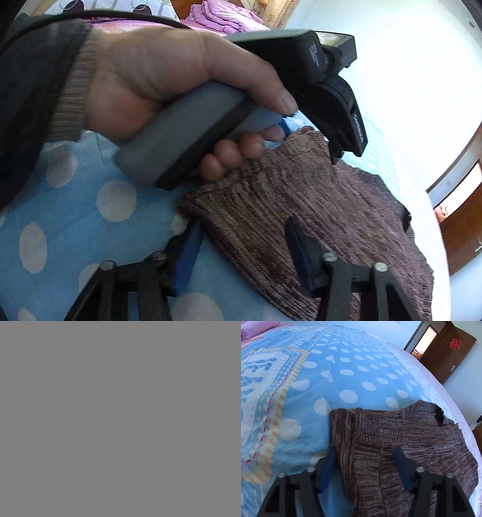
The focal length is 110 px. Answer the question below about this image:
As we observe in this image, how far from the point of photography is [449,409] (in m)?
0.387

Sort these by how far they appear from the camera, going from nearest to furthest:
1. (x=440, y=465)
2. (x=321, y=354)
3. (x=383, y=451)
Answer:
(x=383, y=451) → (x=440, y=465) → (x=321, y=354)

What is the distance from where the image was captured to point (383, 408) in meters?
0.184

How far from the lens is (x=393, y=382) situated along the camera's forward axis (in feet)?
0.858

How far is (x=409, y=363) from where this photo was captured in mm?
530

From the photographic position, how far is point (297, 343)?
223 mm

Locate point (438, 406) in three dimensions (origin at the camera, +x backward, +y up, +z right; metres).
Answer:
(-0.226, 0.033, 0.199)

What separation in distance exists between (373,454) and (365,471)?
0.021m

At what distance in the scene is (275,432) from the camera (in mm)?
88

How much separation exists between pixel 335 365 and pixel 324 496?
233 millimetres

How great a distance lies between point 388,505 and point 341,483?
52 millimetres

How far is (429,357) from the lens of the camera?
76.33 inches

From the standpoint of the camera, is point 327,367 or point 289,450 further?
point 327,367

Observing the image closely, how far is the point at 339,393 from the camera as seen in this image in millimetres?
163

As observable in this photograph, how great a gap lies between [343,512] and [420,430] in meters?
0.172

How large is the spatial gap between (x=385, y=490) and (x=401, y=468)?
2.9cm

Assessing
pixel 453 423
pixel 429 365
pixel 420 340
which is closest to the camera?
pixel 453 423

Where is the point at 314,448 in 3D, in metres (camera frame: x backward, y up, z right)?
(-0.100, -0.030, -0.048)

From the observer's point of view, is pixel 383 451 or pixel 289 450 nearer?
pixel 289 450

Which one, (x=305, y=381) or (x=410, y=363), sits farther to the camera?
(x=410, y=363)

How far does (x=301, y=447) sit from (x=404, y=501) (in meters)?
0.124

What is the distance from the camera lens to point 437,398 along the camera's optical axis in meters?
0.360

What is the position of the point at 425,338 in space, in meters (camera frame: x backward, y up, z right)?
(-2.779, 3.254, 2.518)
